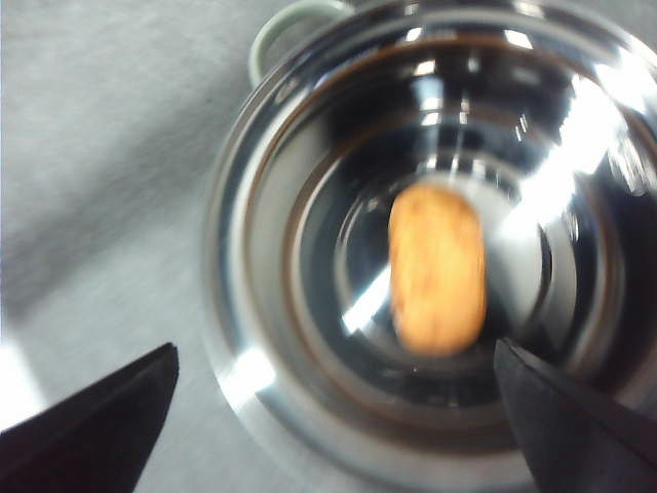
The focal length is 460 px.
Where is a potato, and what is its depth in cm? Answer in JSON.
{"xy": [438, 267], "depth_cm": 24.2}
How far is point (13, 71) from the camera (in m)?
0.45
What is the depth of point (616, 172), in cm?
22.1
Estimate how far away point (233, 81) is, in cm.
40.4
